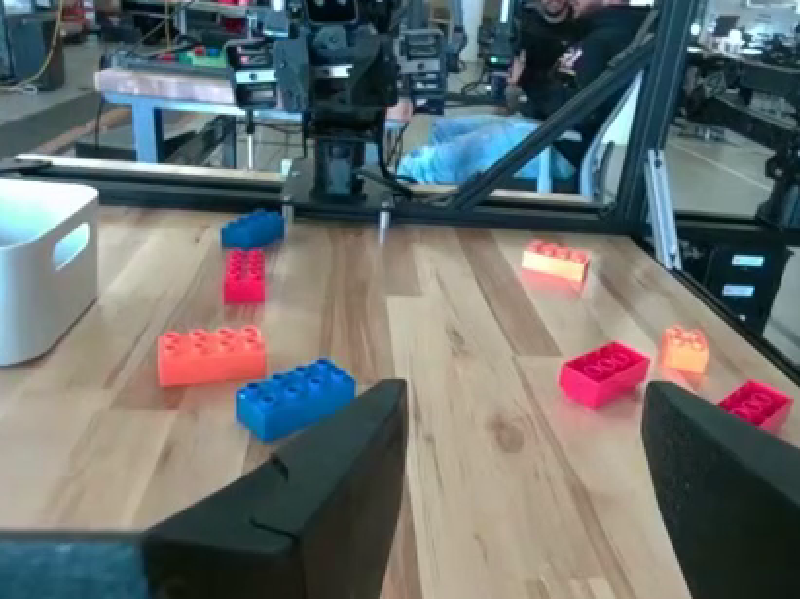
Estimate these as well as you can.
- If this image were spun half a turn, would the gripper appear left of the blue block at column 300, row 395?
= yes
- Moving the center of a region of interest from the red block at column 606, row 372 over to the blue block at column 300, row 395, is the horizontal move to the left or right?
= left
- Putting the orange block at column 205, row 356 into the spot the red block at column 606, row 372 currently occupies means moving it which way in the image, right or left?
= right
